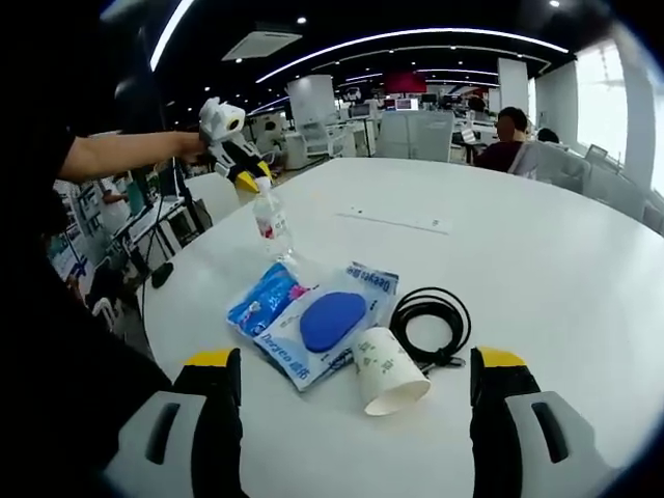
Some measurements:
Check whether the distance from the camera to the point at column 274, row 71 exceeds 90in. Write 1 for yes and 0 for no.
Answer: 1
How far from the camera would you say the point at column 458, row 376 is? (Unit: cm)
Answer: 22.0
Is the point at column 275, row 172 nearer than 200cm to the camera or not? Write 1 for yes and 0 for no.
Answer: 0
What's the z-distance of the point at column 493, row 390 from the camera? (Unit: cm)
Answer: 6.2
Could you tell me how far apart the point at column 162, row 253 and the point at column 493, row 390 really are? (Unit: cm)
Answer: 221.2
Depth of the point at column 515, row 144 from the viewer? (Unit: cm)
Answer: 105.4
